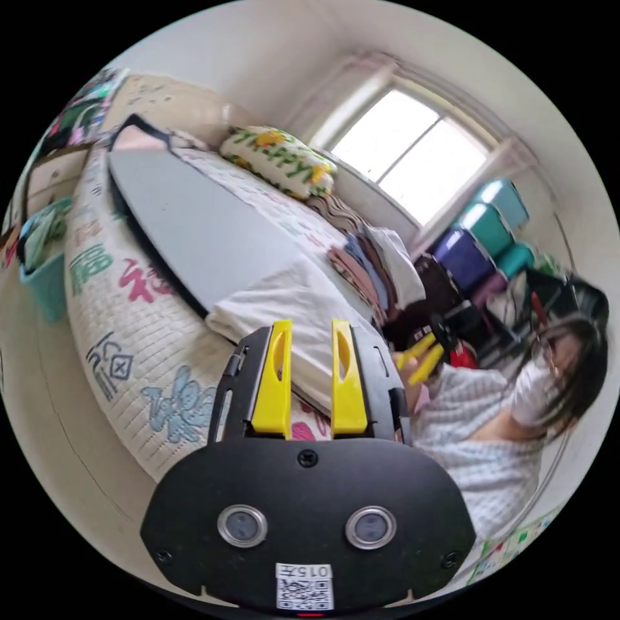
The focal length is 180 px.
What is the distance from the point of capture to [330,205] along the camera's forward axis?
4.898 ft

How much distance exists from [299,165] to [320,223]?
59.0cm

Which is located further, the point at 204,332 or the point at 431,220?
the point at 431,220

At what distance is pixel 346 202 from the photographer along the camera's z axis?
5.588ft

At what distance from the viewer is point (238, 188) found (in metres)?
0.765

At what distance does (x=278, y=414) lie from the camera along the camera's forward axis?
6.4 cm

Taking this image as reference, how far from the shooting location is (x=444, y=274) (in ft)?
3.578

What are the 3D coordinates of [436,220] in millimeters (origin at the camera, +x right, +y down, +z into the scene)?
(1162, -893, 1319)

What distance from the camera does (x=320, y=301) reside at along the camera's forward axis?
340mm

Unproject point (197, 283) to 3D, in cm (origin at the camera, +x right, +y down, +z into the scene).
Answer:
(-18.8, -5.3, 26.3)

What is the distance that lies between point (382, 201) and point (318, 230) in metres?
1.151

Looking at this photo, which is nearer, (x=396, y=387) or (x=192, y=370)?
(x=396, y=387)

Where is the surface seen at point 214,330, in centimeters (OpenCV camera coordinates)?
(-13.5, 2.0, 23.0)

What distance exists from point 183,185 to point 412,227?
193.2 centimetres

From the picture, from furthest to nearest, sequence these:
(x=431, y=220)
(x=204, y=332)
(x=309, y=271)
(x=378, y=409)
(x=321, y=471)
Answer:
(x=431, y=220), (x=309, y=271), (x=204, y=332), (x=378, y=409), (x=321, y=471)

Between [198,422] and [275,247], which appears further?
[275,247]

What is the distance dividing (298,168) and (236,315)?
1563mm

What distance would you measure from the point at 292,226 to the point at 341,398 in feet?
2.784

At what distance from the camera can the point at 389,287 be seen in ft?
2.418

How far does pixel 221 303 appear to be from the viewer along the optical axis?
0.743 feet

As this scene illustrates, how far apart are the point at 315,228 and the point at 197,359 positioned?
38.48 inches

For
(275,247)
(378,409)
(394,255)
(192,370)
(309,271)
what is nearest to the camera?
(378,409)

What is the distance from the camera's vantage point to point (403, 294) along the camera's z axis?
2.477ft
